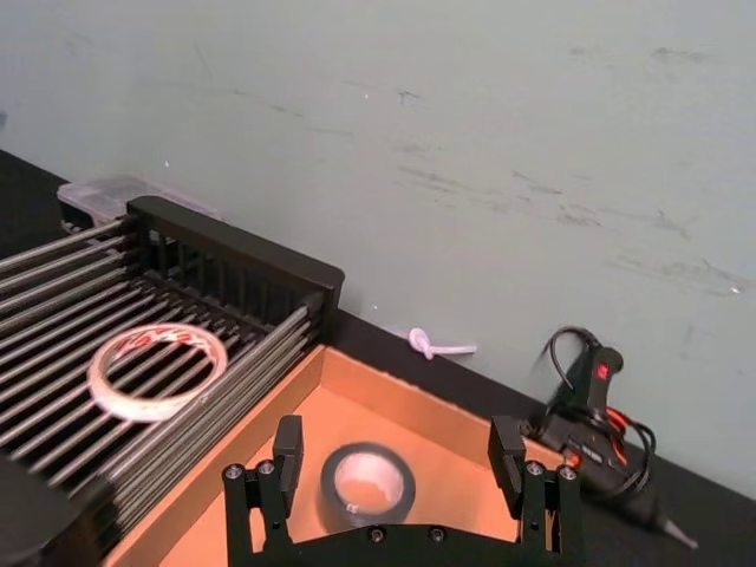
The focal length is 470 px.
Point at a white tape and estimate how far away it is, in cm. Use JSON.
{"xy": [124, 406], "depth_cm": 30.2}
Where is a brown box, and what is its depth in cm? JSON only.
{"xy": [347, 402], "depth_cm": 37.7}
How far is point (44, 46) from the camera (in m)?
0.546
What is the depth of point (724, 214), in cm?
31.4
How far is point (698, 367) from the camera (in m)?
0.360
